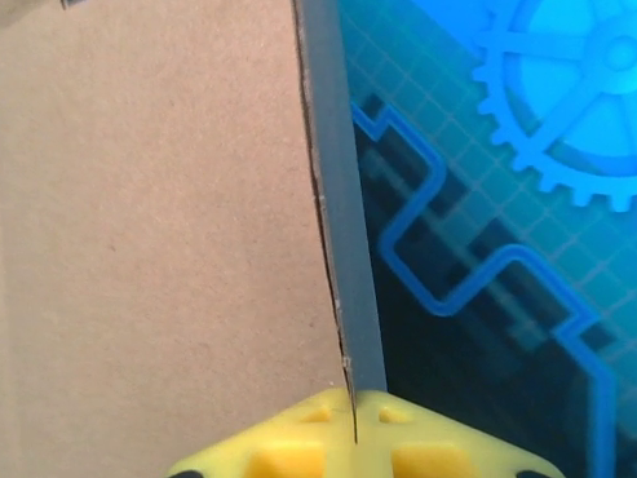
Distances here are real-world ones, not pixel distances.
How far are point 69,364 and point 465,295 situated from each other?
1.618 feet

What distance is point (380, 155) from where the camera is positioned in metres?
0.633

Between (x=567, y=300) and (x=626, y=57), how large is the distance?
0.244m

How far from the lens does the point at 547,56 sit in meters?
0.484

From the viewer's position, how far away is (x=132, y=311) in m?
0.161

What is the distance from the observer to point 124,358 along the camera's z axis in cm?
16.3

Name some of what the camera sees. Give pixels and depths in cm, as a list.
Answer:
- sheet (128,235): 16.1 cm

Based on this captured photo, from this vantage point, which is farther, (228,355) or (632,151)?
(632,151)

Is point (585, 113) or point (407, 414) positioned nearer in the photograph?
point (407, 414)

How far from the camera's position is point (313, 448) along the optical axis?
72 mm

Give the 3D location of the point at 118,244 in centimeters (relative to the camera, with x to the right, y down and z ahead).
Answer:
(-6.3, 0.2, 16.2)

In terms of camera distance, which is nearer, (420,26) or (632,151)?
(632,151)

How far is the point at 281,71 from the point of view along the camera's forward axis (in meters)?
0.138

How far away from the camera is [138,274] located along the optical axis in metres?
0.160

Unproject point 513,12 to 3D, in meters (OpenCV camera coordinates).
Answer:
(0.199, -0.231, 0.496)

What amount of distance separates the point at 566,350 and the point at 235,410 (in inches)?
19.05

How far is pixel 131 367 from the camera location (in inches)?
6.40

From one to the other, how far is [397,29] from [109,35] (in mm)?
487
